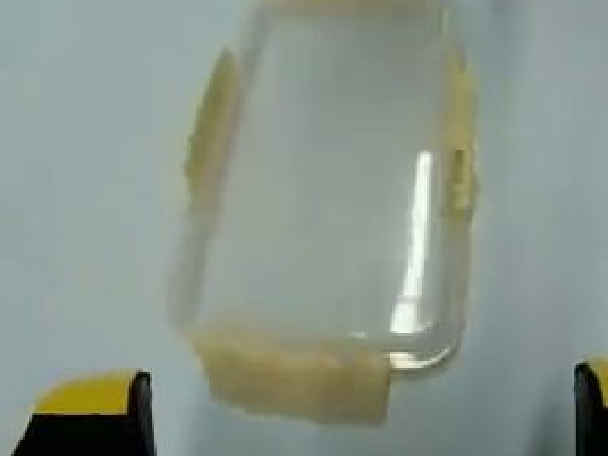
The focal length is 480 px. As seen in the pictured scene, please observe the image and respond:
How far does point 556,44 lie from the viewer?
0.650 ft

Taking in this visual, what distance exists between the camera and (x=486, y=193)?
0.588 feet

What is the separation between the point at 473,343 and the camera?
0.524 ft

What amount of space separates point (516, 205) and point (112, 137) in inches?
7.58

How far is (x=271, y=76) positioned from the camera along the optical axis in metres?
0.22

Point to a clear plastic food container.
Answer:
(332, 184)

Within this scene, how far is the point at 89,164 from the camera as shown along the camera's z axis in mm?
226

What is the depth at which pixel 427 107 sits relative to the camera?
0.20 m

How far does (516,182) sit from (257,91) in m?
0.12

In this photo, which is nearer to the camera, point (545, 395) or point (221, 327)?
point (545, 395)

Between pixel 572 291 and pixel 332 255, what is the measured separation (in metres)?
0.09

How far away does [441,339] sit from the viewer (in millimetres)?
163

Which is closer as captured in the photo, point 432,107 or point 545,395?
point 545,395

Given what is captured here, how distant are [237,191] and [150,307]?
61mm

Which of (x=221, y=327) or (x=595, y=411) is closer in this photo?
(x=595, y=411)

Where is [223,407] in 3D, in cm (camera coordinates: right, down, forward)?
(-3.1, 6.7, 16.9)

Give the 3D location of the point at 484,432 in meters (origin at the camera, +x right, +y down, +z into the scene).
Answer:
(0.059, 0.072, 0.147)

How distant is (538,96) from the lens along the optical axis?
0.623 ft
